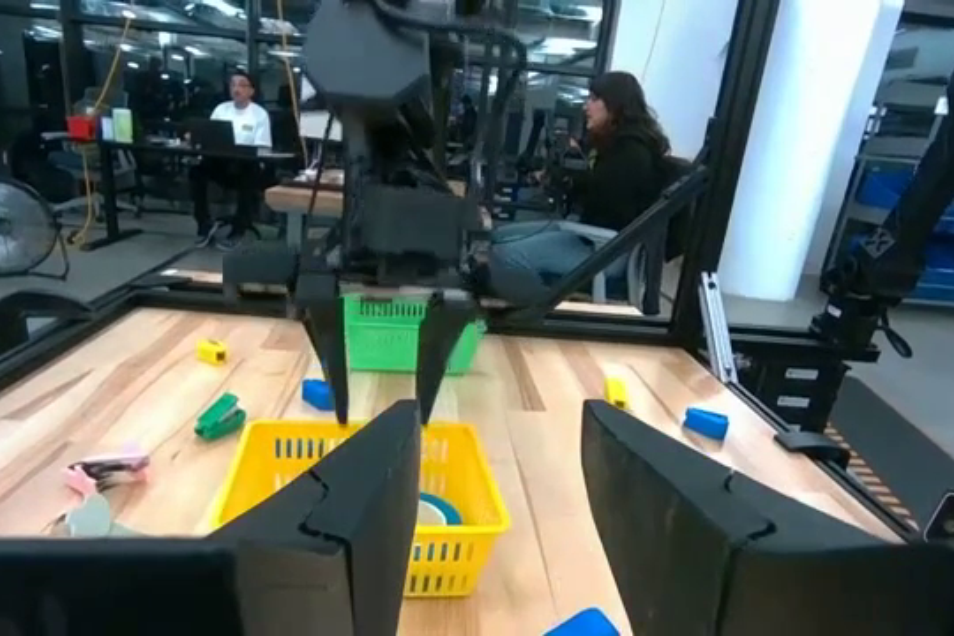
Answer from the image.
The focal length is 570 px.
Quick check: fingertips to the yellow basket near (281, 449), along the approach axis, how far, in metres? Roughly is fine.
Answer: 0.23 m.
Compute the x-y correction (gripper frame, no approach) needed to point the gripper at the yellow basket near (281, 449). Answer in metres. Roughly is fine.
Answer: Left 0.12 m, down 0.15 m.
